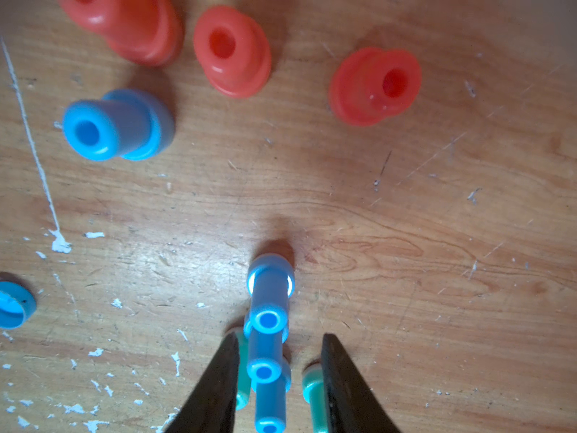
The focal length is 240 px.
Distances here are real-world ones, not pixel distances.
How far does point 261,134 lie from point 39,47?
0.320 feet

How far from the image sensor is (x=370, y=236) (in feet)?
0.442

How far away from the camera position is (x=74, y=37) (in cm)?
9.6

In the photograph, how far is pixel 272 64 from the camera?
10.3 cm

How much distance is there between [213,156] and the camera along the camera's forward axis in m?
0.115

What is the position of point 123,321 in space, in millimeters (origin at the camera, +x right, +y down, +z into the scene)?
(-103, 61, 150)

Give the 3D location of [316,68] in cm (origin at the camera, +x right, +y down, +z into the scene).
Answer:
(1.2, -6.0, 10.4)

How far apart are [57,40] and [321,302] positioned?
0.173 m

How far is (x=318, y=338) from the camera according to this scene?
0.161m

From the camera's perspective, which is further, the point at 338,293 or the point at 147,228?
the point at 338,293

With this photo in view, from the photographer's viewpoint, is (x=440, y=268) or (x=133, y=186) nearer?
(x=133, y=186)

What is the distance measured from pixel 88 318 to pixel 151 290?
0.047 m

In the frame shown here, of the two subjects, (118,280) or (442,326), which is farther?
(442,326)

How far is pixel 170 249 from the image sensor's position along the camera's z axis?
13.3 cm

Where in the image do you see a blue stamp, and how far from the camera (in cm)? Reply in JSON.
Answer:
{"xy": [268, 360], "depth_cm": 11.8}

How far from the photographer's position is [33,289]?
0.140 meters

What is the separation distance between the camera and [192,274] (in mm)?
139

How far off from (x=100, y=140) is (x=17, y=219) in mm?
99
